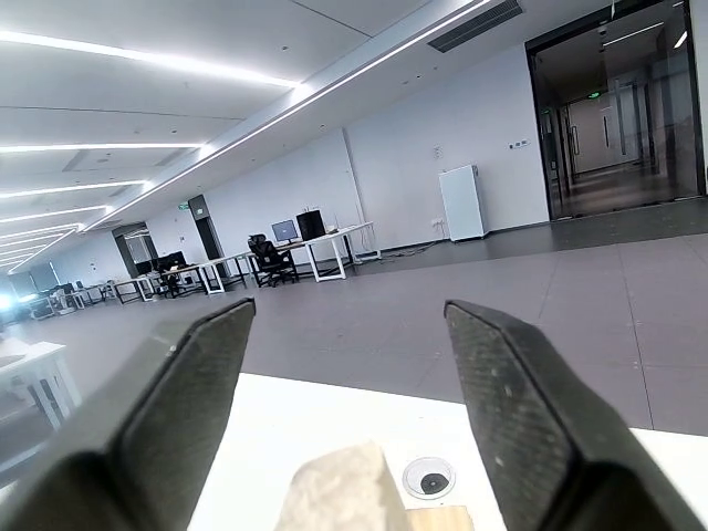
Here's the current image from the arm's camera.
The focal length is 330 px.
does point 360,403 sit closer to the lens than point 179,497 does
No
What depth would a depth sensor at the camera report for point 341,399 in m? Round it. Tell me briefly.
Around 0.55 m.
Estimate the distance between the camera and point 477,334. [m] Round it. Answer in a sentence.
I'd estimate 0.08 m.
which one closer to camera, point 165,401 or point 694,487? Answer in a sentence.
Point 165,401 is nearer the lens.
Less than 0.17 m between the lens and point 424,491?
No
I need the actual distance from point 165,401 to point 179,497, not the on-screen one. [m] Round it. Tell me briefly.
Approximately 0.02 m.
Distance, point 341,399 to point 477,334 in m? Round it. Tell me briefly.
Estimated: 0.51 m.
